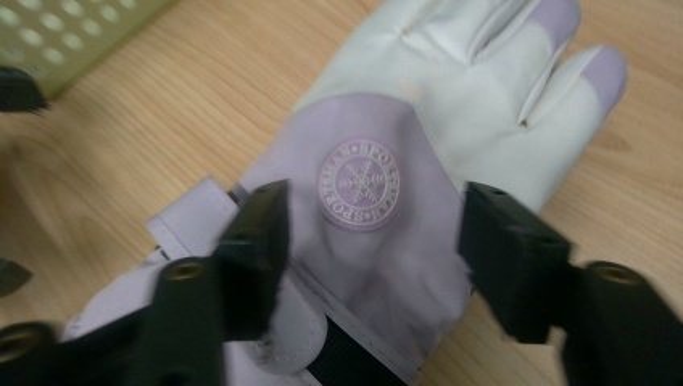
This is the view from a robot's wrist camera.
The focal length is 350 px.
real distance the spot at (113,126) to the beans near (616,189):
not in view
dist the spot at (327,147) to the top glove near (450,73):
5 cm
